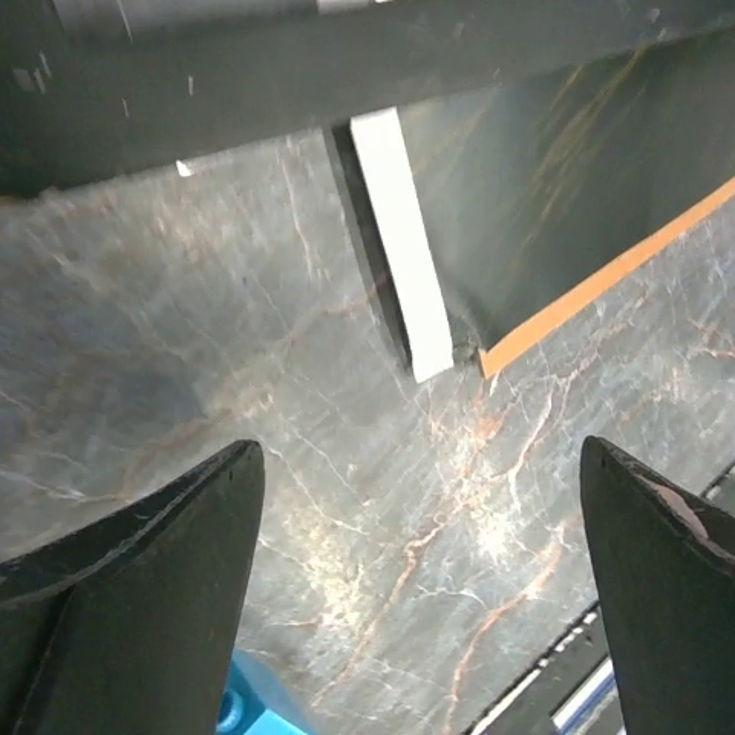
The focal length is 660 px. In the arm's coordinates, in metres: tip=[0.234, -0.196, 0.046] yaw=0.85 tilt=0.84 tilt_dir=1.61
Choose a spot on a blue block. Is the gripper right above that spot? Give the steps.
Blue block: pixel (265, 705)
Going straight down, the gripper lands at: (328, 401)
Offset right in the picture ≈ -0.037 m
Offset up in the picture ≈ -0.059 m
Picture right, in the arm's axes = (cos(yaw), sin(yaw)) = (cos(0.85), sin(0.85)) = (0.660, 0.751)
Picture up, in the arm's axes = (-sin(yaw), cos(yaw)) = (-0.751, 0.660)
Move = offset right × picture right + offset up × picture up = -0.037 × (0.660, 0.751) + (-0.059) × (-0.751, 0.660) = (0.020, -0.067) m
Target = tip + move = (0.234, -0.196) + (0.020, -0.067) = (0.254, -0.263) m
Distance to move = √(0.020² + (-0.067)²) = 0.070 m
Lined up (within 0.02 m)? 0.070 ≥ 0.02, so no
